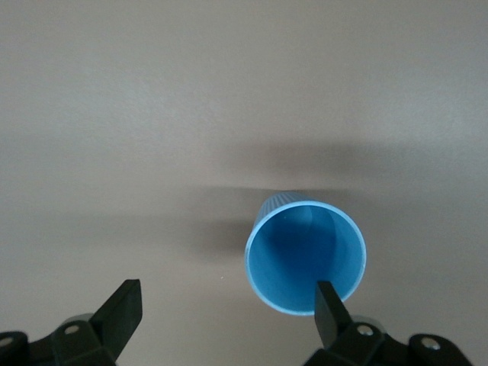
Operator: I need to center on the cup near (x=305, y=255). Shift left or right? Answer in JSON.
Robot: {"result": "right"}
Operator: Would the cup near (x=305, y=255) remain out ahead of the end effector after it moves 0.07 m forward? Answer in JSON.
Robot: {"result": true}
